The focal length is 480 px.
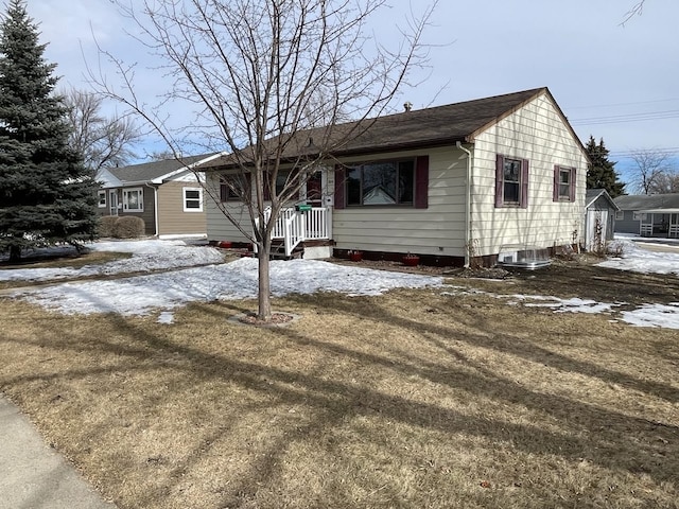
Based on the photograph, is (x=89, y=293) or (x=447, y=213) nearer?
(x=89, y=293)

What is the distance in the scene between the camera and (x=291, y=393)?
3.69 m

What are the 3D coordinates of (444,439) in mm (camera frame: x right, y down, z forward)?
(645, 1143, 2982)

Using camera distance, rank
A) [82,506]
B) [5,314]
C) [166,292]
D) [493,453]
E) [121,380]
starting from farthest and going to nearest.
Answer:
[166,292]
[5,314]
[121,380]
[493,453]
[82,506]

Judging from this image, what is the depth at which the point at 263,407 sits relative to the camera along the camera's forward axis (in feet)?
11.3

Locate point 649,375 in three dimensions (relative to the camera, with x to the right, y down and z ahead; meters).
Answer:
(2.61, 1.02, 4.06)

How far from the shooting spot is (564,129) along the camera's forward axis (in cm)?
1434

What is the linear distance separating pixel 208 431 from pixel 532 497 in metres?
1.92

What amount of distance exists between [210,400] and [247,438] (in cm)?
70

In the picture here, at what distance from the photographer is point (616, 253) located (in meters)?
14.8

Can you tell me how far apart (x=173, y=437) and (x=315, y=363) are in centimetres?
162

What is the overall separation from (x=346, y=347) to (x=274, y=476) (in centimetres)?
237

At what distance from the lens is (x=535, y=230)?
1295 centimetres

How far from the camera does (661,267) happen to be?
38.9ft

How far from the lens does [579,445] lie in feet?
9.45

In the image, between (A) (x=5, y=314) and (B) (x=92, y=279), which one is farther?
(B) (x=92, y=279)

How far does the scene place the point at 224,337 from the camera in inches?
207

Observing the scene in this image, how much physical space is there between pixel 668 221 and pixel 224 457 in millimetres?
44371

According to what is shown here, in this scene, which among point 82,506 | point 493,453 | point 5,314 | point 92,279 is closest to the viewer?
point 82,506

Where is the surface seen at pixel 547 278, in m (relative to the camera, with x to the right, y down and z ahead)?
(4.19, 0.48, 9.70)

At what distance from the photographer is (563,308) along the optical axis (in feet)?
22.3

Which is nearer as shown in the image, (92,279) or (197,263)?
(92,279)

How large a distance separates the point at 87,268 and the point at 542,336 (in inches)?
419
